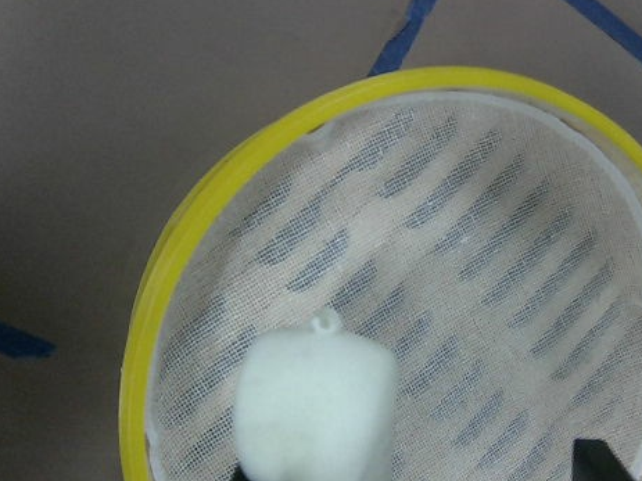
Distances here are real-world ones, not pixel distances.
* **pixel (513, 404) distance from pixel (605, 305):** 2 inches.
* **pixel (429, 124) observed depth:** 9 inches.
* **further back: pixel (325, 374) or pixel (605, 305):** Pixel (605, 305).
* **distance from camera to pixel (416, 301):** 10 inches.
